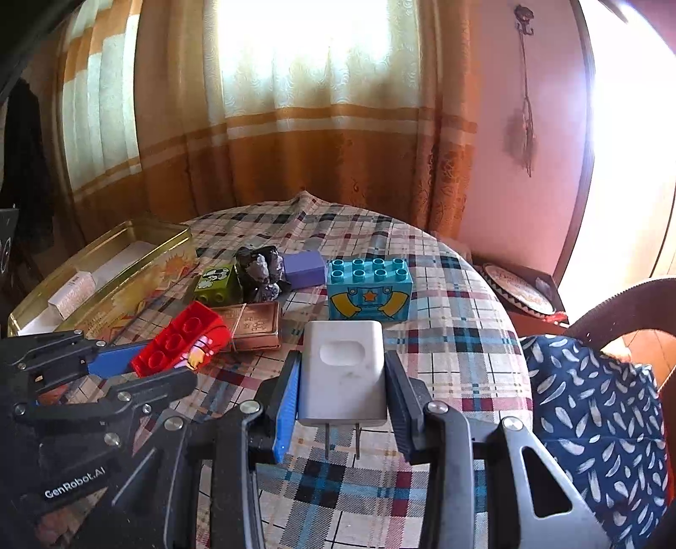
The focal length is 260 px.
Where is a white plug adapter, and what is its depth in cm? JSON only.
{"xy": [343, 372], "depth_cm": 10.4}
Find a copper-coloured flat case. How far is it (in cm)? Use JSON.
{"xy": [254, 325], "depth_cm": 18.1}
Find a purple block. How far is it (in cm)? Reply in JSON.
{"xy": [304, 262], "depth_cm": 24.5}
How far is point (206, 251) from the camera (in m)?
0.318
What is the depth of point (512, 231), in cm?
67.9
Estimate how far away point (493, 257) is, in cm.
74.6
